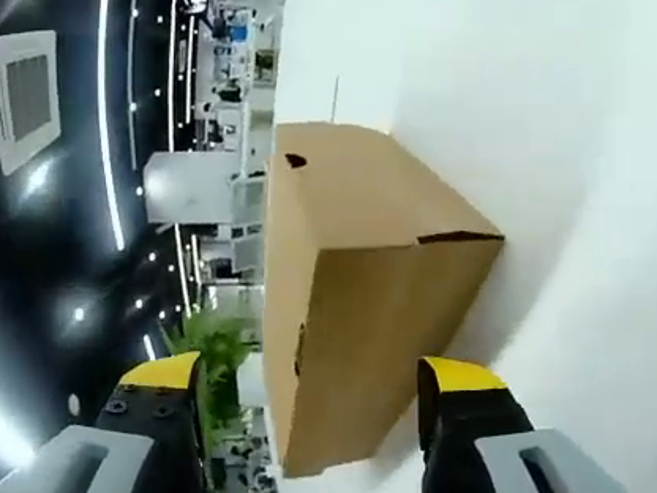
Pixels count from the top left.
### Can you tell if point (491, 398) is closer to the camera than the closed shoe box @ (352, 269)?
yep

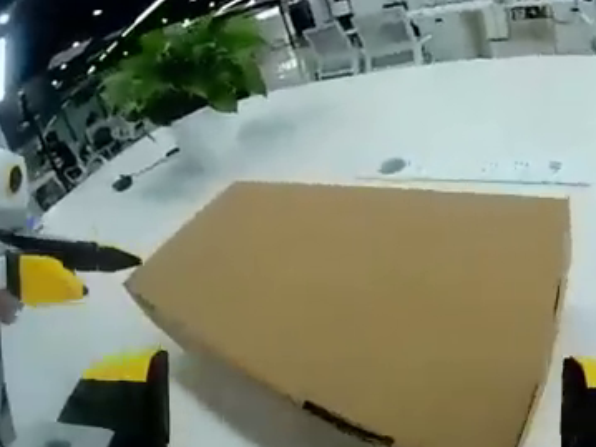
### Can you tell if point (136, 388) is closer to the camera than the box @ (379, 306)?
yep

